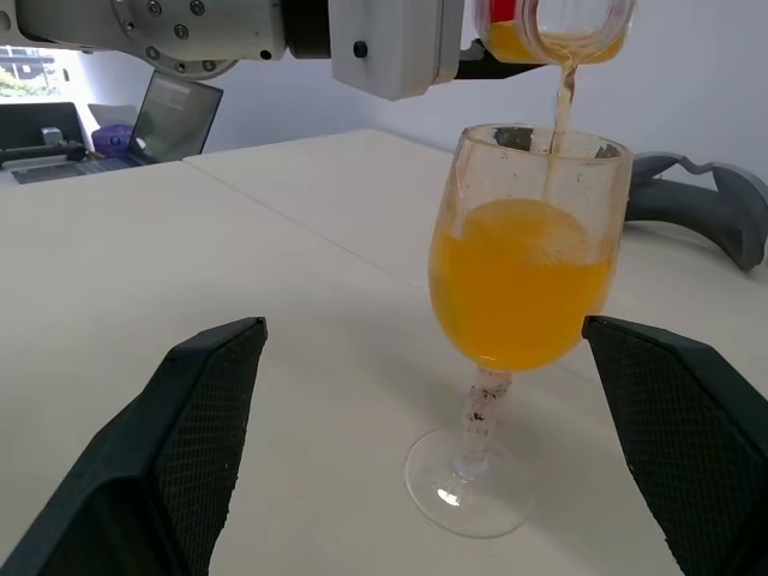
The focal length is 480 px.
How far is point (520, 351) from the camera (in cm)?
17.2
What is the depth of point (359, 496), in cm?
24.0
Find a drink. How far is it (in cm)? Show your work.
Position in the image: (516, 285)
Edges: (429, 269), (599, 299)
Size in pixels = sqrt((599 - 429)**2 + (299 - 269)**2) = 173 px
Real size ~ 6.2 cm
Distance = focal length * real size / size in pixels = 480 * 6.2 / 173 = 17.2 cm
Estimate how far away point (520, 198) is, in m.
0.152
